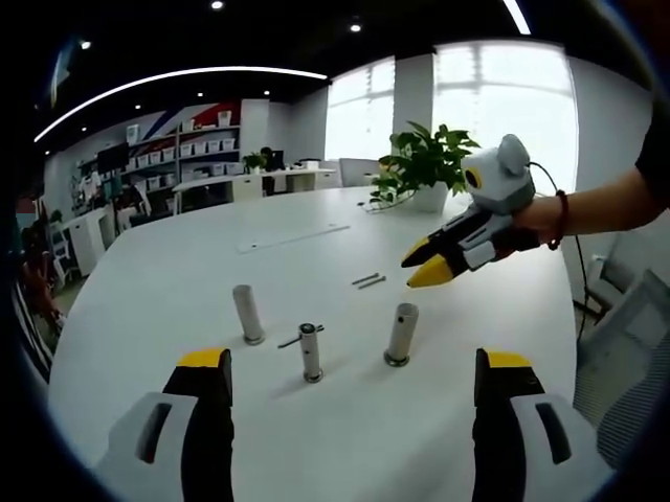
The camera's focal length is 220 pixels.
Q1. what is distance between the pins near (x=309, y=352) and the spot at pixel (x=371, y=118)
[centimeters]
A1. 385.8 cm.

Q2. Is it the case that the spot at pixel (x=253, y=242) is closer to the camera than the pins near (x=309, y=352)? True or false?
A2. False.

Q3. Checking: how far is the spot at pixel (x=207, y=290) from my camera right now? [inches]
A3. 11.4 in.

